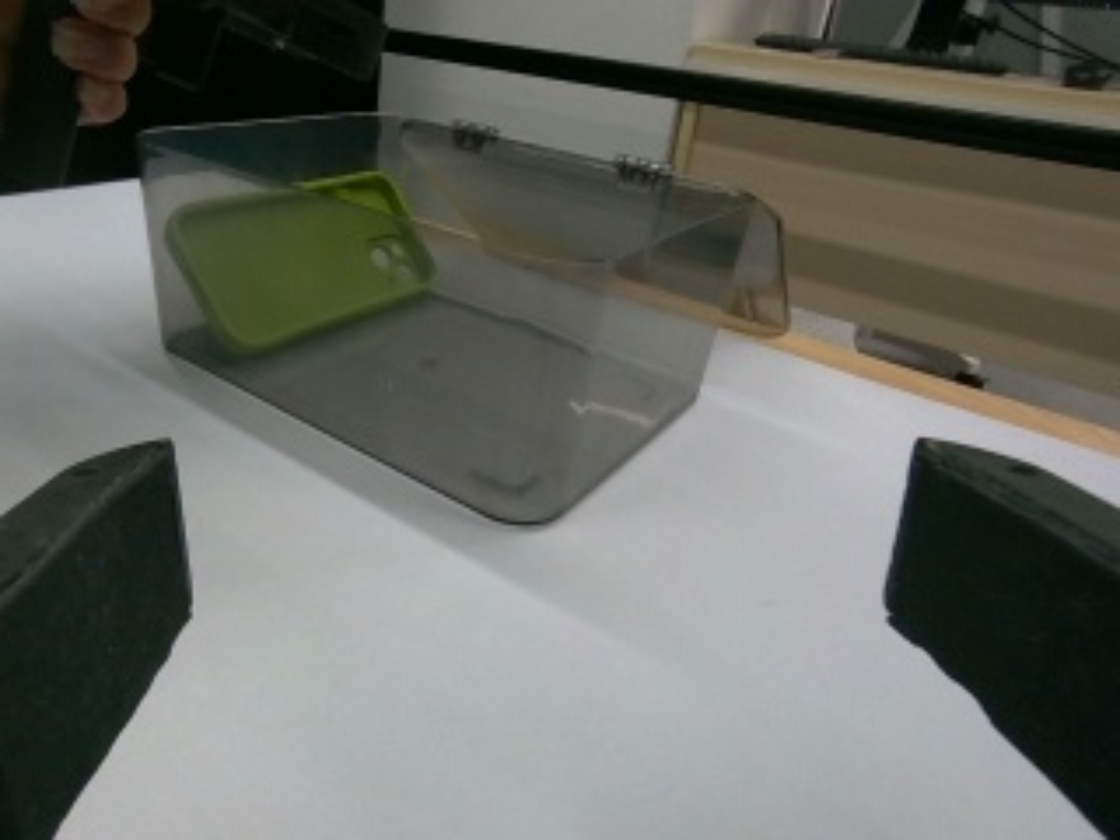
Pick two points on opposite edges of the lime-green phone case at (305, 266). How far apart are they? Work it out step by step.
Actual size: about 5.3 cm
Endpoints: (278, 186), (325, 325)
Size in the image = sqrt((325 - 278)^2 + (325 - 186)^2) = 147 px
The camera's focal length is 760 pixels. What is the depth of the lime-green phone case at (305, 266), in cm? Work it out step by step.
Depth = focal length * actual size / size in the image = 760 * 5.3 / 147 = 27.4 cm
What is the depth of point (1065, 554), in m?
0.068
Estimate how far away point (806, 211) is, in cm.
138.4
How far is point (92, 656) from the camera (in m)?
0.072
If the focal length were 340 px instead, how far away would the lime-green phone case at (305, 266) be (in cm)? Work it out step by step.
Depth = focal length * actual size / size in the image = 340 * 5.3 / 147 = 12.3 cm
